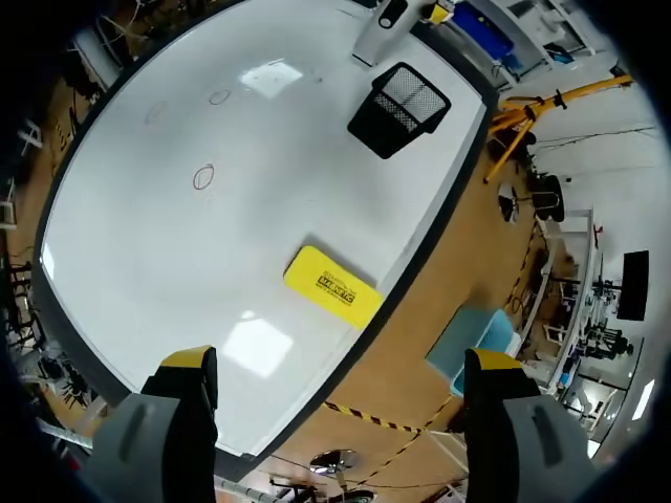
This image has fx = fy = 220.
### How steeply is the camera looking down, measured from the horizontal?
76 deg

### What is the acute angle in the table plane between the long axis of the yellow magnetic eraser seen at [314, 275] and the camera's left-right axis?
35 deg

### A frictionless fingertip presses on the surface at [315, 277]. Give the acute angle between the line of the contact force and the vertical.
3 deg

